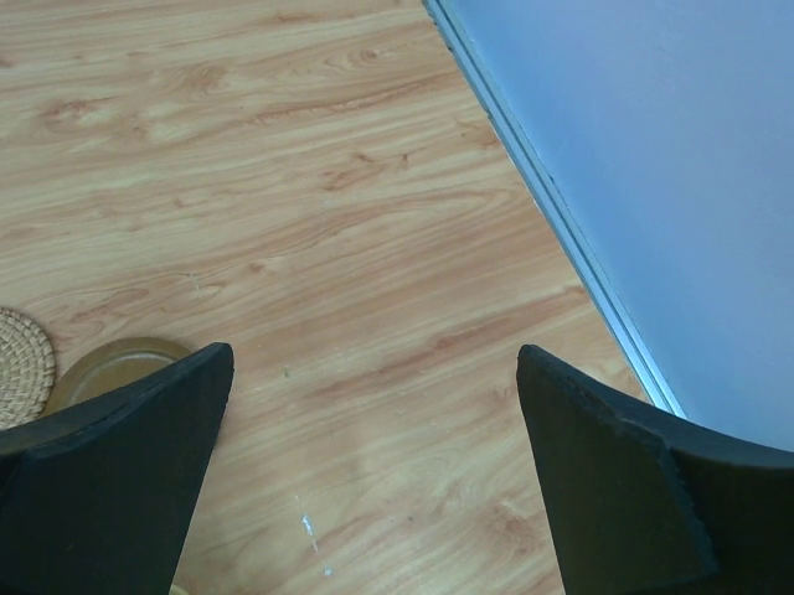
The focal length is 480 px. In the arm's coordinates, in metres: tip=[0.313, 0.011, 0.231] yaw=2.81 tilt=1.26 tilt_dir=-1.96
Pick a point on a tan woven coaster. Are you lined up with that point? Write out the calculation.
Tan woven coaster: at (26, 350)
Going straight down, the gripper lands at: (331, 434)
Error right in the image ≈ -0.210 m
Error up in the image ≈ 0.049 m
Image right, in the arm's axes = (cos(yaw), sin(yaw)) = (cos(2.81), sin(2.81)) = (-0.946, 0.326)
Image up, in the arm's axes = (-sin(yaw), cos(yaw)) = (-0.326, -0.946)
Move = error right × image right + error up × image up = -0.210 × (-0.946, 0.326) + 0.049 × (-0.326, -0.946) = (0.183, -0.115) m
Goal = tip + move = (0.313, 0.011) + (0.183, -0.115) = (0.496, -0.104) m
Distance to move = √(0.183² + (-0.115)²) = 0.216 m
Lined up (within 0.02 m)? 0.216 ≥ 0.02, so no
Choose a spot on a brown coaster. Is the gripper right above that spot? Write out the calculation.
Brown coaster: at (119, 362)
Going straight down, the gripper lands at: (331, 434)
Error right in the image ≈ -0.148 m
Error up in the image ≈ 0.043 m
Image right, in the arm's axes = (cos(yaw), sin(yaw)) = (cos(2.81), sin(2.81)) = (-0.946, 0.326)
Image up, in the arm's axes = (-sin(yaw), cos(yaw)) = (-0.326, -0.946)
Move = error right × image right + error up × image up = -0.148 × (-0.946, 0.326) + 0.043 × (-0.326, -0.946) = (0.126, -0.089) m
Goal = tip + move = (0.313, 0.011) + (0.126, -0.089) = (0.439, -0.078) m
Distance to move = √(0.126² + (-0.089)²) = 0.154 m
Lined up (within 0.02 m)? 0.154 ≥ 0.02, so no
